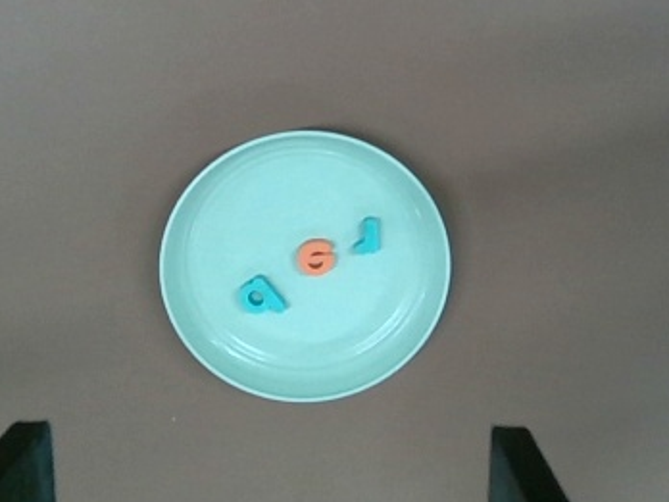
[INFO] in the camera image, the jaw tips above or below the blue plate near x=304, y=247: Below.
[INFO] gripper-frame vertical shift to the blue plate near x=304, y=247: Down: 3.4cm.
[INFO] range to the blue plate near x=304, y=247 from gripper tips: 35.8cm.
